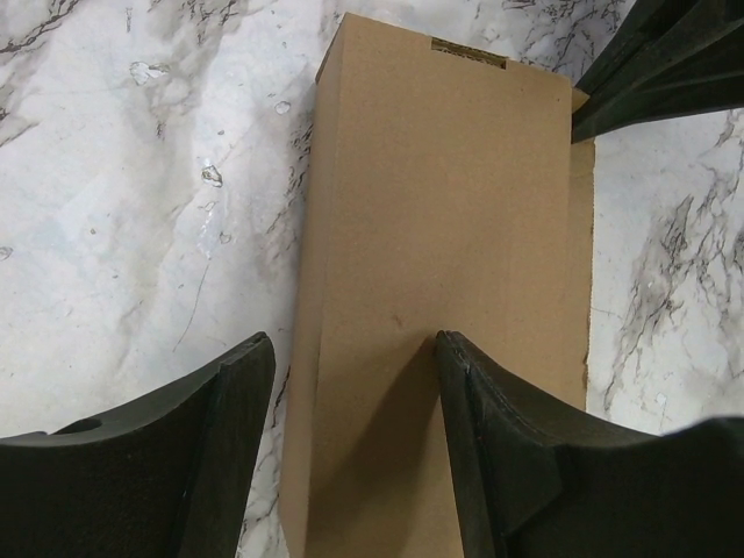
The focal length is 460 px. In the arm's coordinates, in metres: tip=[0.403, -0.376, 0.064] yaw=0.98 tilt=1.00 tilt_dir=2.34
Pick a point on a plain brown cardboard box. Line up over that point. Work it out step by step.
Plain brown cardboard box: at (448, 221)
Spot straight below the gripper: (354, 341)
Gap right in the image ≈ 0.030 m
Gap up in the image ≈ 0.039 m
Image right, in the arm's axes = (cos(yaw), sin(yaw)) = (cos(0.98), sin(0.98)) = (0.557, 0.830)
Image up, in the arm's axes = (-sin(yaw), cos(yaw)) = (-0.830, 0.557)
Move = gap right × image right + gap up × image up = 0.030 × (0.557, 0.830) + 0.039 × (-0.830, 0.557) = (-0.016, 0.047) m
Goal = tip + move = (0.403, -0.376) + (-0.016, 0.047) = (0.387, -0.329) m
Distance to move = √((-0.016)² + 0.047²) = 0.050 m
Already lined up (within 0.02 m)? 0.050 ≥ 0.02, so no
